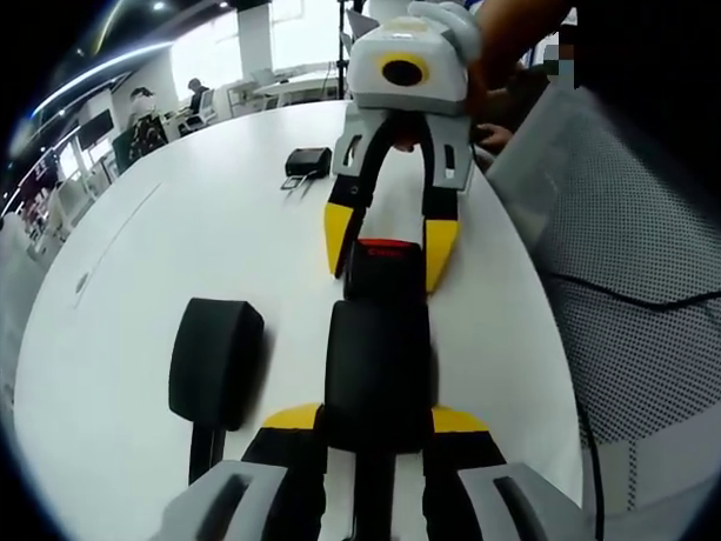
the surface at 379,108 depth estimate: 15.6 centimeters
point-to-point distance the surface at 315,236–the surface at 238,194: 13.8 centimeters
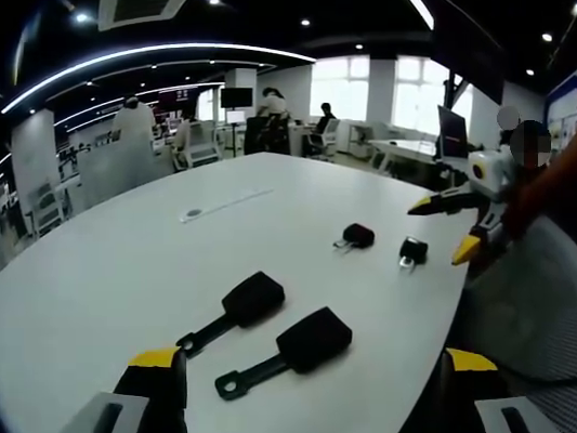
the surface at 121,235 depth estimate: 46.9 centimeters
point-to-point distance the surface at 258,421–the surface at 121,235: 52.8 centimeters
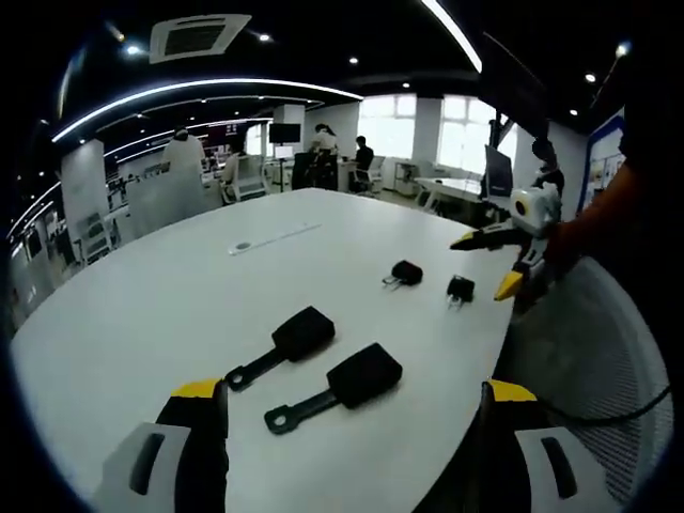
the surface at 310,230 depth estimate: 63.1 centimeters
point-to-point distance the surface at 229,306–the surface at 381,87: 608.7 centimeters
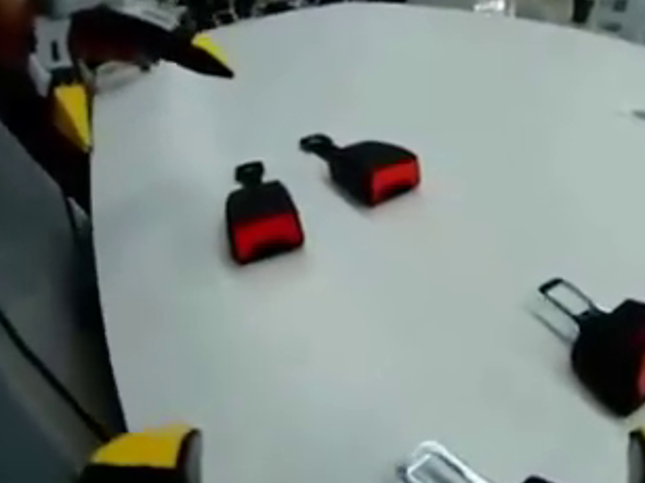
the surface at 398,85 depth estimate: 59.8 centimeters
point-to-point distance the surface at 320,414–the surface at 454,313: 9.4 centimeters
